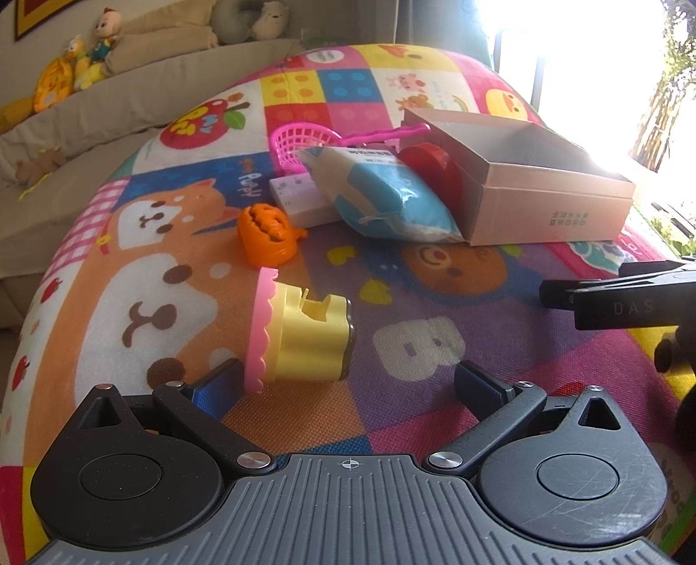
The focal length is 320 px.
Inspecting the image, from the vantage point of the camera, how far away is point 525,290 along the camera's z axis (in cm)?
20.1

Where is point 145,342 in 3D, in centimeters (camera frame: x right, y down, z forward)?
(-11.8, 3.2, 16.1)

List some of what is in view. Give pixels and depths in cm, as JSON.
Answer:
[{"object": "colourful cartoon play mat", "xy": [418, 270], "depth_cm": 21.5}, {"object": "open pink cardboard box", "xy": [540, 191], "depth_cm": 20.6}, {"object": "pink-and-yellow plastic toy cup", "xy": [300, 335], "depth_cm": 12.3}]

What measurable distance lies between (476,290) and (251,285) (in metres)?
0.14

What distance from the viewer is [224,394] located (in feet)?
0.38

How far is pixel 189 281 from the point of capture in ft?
0.67

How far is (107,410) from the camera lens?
2.93 inches

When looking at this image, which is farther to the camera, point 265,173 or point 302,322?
point 265,173

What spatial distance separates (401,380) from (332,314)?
0.05 meters

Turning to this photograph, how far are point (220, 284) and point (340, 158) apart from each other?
0.12 metres

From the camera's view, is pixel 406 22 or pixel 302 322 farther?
pixel 406 22

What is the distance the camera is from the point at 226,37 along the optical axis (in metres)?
0.88

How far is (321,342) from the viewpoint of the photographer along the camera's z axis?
0.13m

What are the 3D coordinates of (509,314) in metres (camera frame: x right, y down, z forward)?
(0.099, 0.017, 0.183)

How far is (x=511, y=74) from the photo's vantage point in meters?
2.33

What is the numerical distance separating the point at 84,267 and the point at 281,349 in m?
0.23

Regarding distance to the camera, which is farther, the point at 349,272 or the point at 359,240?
the point at 359,240

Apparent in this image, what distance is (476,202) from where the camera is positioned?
8.27 inches
